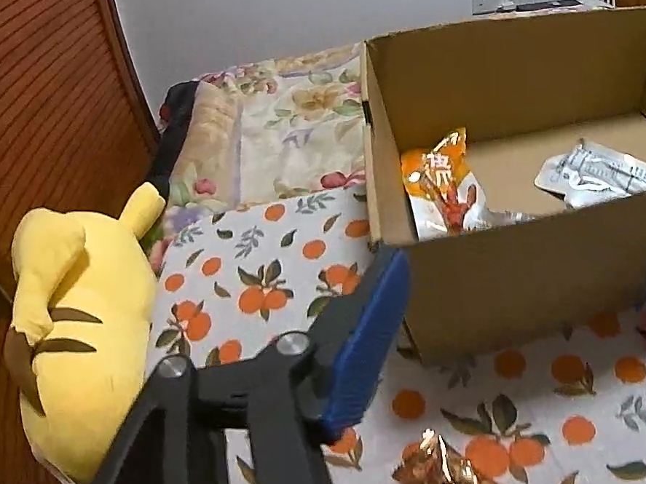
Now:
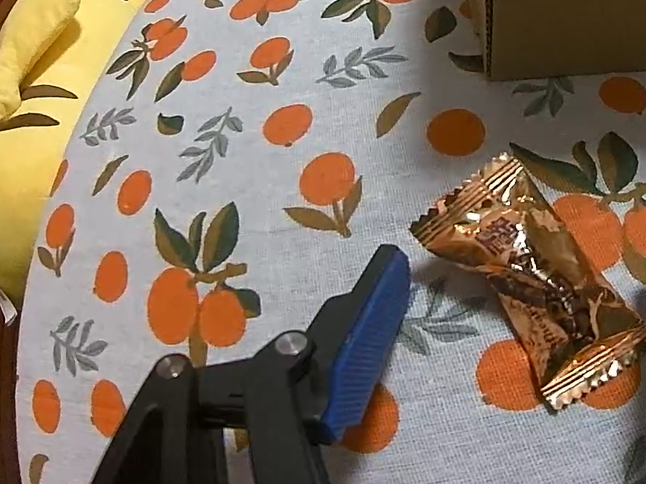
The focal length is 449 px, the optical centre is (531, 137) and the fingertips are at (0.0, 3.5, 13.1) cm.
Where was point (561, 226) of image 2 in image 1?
[468, 463]
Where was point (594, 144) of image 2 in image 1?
[490, 404]
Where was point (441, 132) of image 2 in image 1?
[400, 406]
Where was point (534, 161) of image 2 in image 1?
[455, 420]
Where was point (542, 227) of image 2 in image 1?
[456, 469]
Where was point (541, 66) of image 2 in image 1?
[455, 350]
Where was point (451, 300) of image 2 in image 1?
out of view
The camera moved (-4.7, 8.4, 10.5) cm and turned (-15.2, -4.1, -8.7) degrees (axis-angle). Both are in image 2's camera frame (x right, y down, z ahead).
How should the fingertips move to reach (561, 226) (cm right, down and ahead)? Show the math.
Same point in image 1: (468, 463)
Lens distortion: too large to triangulate
Estimated depth ≈ 11.7 cm
Right of the camera = (x - centre x) × depth / focal length = (561 - 531) × 11.7 / 449 = 0.8 cm
Down from the camera = (y - centre y) × depth / focal length = (226 - 137) × 11.7 / 449 = 2.3 cm
From the fingertips = (right, down, depth) - fingertips = (0.8, 2.3, 11.7) - (0.0, 3.5, 13.1) = (0.8, -1.2, -1.4) cm
Between the fingers? maybe
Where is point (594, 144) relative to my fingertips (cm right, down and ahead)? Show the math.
Same point in image 1: (490, 404)
Lens distortion: too large to triangulate
Estimated depth ≈ 15.7 cm
Right of the camera = (x - centre x) × depth / focal length = (594 - 531) × 15.7 / 449 = 2.2 cm
Down from the camera = (y - centre y) × depth / focal length = (144 - 137) × 15.7 / 449 = 0.2 cm
From the fingertips = (right, down, depth) - fingertips = (2.2, 0.2, 15.7) - (0.0, 3.5, 13.1) = (2.2, -3.3, 2.6) cm
Between the fingers? no
